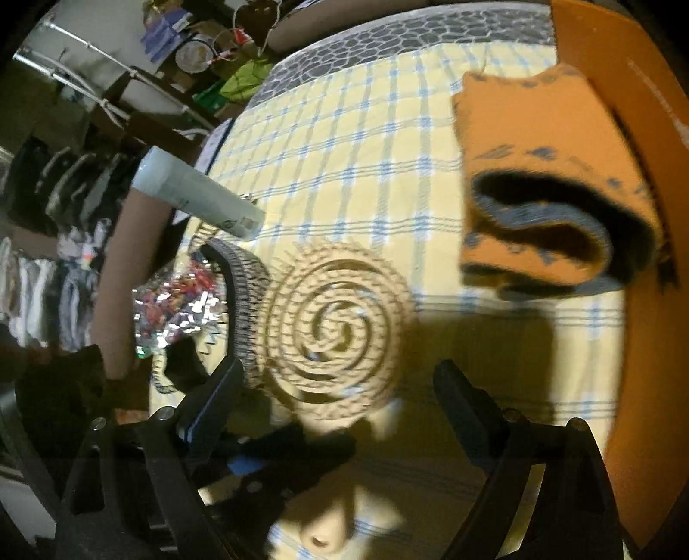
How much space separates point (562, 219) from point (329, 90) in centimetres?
28.6

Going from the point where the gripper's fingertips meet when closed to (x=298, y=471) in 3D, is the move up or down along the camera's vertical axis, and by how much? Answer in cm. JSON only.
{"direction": "down", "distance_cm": 4.2}

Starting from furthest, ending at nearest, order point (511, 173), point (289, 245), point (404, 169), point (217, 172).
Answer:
point (217, 172), point (289, 245), point (404, 169), point (511, 173)

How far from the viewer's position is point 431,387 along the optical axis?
12.0 centimetres

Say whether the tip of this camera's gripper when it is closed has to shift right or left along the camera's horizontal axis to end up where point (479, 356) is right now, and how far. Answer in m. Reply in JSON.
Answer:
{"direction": "right", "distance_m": 0.067}

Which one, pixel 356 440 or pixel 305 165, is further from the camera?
pixel 305 165

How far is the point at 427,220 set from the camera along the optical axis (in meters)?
0.145

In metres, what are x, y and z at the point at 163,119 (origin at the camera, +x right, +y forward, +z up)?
(-1.019, 1.068, 0.980)

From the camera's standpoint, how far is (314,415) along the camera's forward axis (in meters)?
0.127

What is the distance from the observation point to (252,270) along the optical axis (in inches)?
7.02

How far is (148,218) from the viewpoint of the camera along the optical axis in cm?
59.5

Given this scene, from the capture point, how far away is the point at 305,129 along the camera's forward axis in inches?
9.33

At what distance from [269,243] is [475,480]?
0.213 metres

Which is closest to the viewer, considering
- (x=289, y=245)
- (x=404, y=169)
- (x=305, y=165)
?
(x=404, y=169)

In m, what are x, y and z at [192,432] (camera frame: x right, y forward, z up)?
(-0.044, 0.063, -0.044)

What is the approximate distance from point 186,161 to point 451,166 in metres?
0.845

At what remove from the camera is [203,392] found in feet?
0.264

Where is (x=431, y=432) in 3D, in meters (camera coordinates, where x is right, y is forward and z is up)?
(0.047, 0.112, -0.073)

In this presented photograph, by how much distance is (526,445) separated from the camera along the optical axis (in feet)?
0.168

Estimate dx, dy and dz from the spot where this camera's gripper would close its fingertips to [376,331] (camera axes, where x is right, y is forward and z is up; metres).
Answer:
(0.018, 0.005, 0.013)

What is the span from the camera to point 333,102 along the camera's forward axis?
231 mm

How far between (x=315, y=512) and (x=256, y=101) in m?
0.518

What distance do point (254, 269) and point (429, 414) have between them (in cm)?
14.7

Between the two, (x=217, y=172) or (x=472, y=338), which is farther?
(x=217, y=172)

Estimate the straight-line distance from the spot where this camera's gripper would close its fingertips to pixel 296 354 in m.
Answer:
0.029

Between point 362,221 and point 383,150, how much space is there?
0.062 metres

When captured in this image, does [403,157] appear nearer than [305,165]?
Yes
